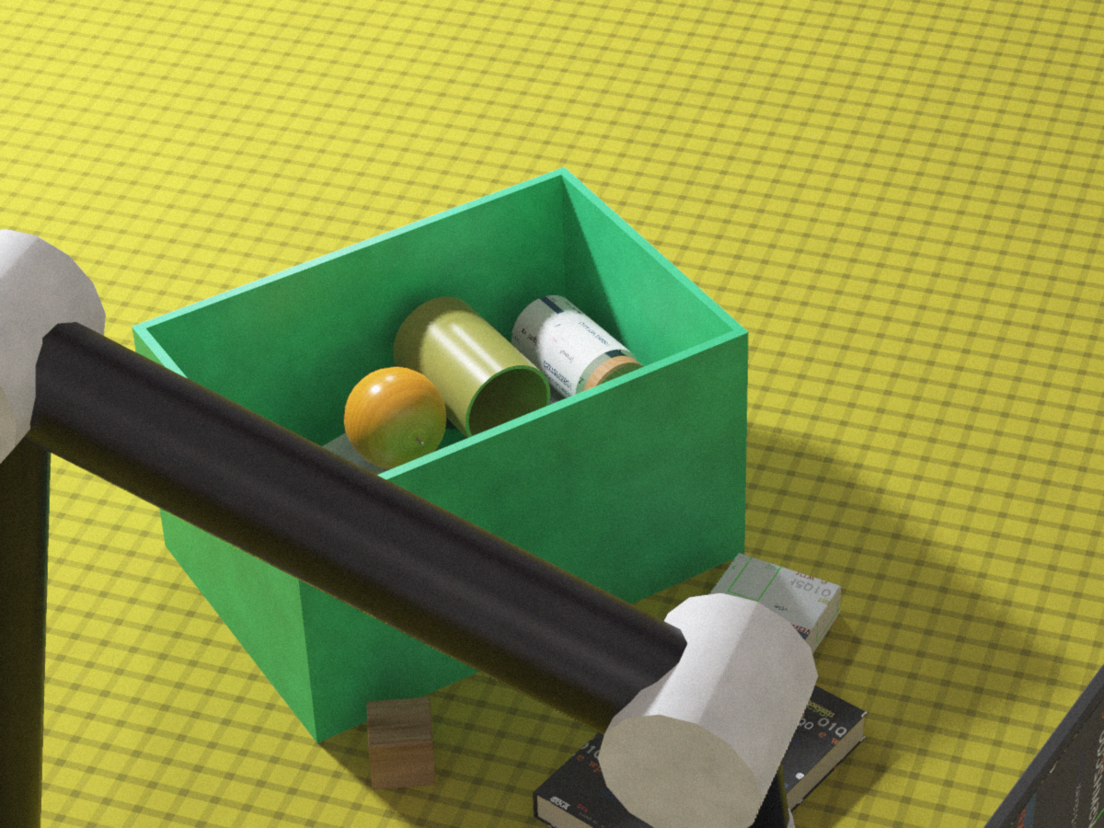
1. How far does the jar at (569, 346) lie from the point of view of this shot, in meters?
2.25 m
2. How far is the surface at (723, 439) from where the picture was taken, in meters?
2.17 m
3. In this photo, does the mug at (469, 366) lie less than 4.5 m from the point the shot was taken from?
yes
